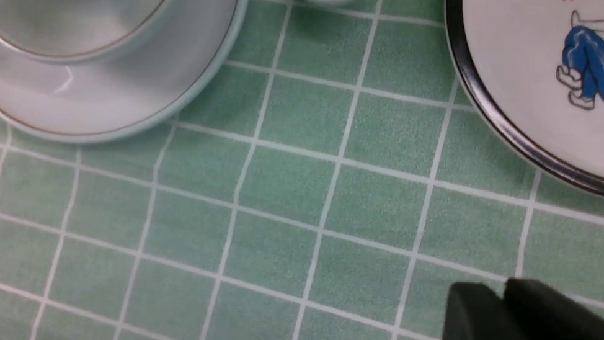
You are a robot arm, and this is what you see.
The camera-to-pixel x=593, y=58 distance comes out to 0.279 m.
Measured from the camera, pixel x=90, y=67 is 0.319 m away.
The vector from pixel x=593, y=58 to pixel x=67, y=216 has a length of 0.288 m.
